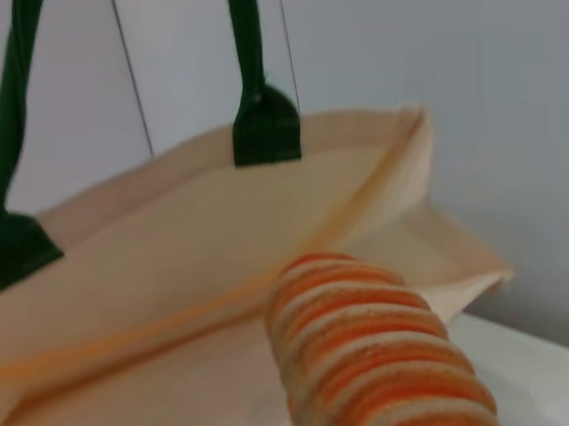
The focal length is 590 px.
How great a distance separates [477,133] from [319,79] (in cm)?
18.2

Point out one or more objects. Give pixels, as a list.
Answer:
- open bag (161, 300)
- bread (381, 363)

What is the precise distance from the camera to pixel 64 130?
870mm

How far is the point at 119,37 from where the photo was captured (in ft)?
2.963

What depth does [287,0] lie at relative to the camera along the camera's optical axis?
1.856ft

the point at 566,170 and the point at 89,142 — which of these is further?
the point at 89,142

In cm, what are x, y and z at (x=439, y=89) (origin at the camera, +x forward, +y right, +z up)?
(45.8, 11.9, 9.5)

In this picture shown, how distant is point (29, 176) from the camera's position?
85.0 centimetres

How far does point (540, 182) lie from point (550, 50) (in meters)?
0.091

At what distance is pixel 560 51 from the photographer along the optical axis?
373 millimetres

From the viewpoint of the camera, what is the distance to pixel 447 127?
1.524 ft

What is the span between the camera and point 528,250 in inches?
17.46

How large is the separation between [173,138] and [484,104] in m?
0.568

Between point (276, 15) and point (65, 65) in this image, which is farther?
point (65, 65)

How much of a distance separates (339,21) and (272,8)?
0.093 meters

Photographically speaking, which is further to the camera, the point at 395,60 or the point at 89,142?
the point at 89,142

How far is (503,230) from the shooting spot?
1.491 ft

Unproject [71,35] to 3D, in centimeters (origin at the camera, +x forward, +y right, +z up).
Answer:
(86.2, -30.6, 25.5)
